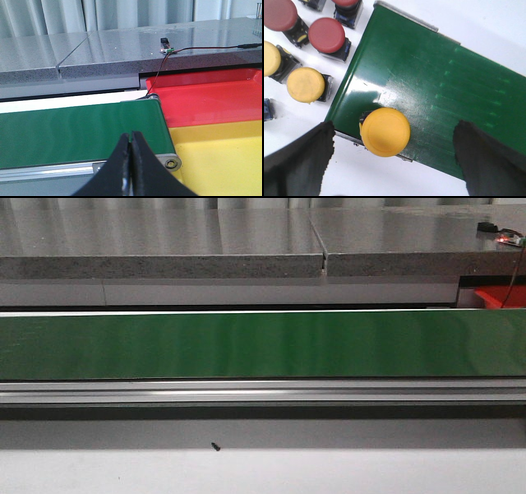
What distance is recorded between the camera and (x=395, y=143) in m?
0.173

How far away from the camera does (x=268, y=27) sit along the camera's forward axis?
210 mm

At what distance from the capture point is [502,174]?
71 mm

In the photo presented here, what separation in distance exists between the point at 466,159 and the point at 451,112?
5.68 inches

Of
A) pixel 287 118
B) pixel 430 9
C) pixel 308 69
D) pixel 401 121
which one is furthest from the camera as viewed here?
pixel 430 9

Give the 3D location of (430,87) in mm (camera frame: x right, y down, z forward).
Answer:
(42, -2, 238)

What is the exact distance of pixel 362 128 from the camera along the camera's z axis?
0.174 m

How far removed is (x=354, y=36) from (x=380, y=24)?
0.076m

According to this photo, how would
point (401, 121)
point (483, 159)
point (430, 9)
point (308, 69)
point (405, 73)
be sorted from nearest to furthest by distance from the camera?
point (483, 159) < point (401, 121) < point (308, 69) < point (405, 73) < point (430, 9)

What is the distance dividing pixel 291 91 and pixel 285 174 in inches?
6.46

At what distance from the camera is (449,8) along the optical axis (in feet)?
1.043

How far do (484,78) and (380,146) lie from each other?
15.6 cm

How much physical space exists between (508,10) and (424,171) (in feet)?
0.958

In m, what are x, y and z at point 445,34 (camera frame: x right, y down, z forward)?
(0.078, -0.086, 0.316)

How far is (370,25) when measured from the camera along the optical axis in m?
0.232

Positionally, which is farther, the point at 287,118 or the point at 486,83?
the point at 287,118

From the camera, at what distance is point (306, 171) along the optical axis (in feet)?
0.267

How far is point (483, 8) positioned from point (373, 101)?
0.242 metres

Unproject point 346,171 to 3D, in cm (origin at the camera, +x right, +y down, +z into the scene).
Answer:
(-6.9, 11.8, 28.8)

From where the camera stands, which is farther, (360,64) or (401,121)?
(360,64)

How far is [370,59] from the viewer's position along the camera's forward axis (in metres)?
0.230

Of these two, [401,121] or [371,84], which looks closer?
[401,121]

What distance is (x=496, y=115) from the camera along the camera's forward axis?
0.816 ft
